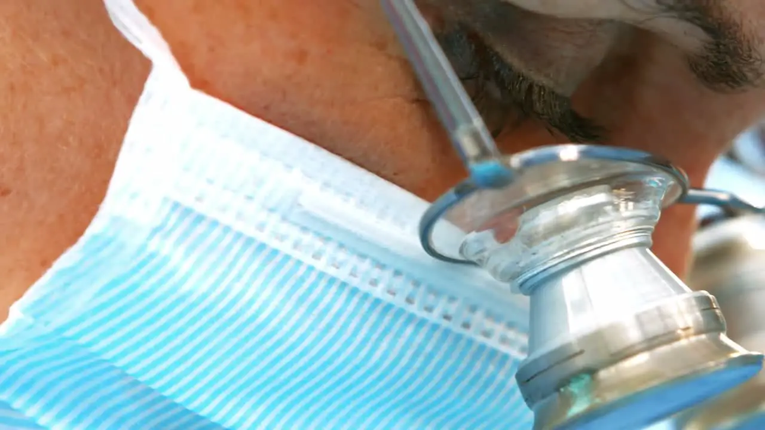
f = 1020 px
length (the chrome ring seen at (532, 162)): 2 inches.
